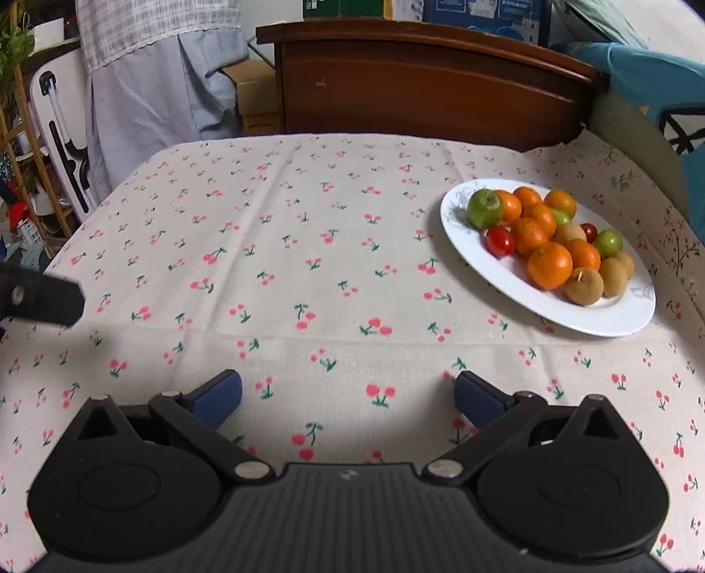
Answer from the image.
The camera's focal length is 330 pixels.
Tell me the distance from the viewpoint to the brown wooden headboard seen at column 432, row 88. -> 37.0 cm
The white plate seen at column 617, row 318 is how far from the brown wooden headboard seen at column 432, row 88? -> 36.4 cm
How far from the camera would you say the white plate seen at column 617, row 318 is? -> 17.1 cm
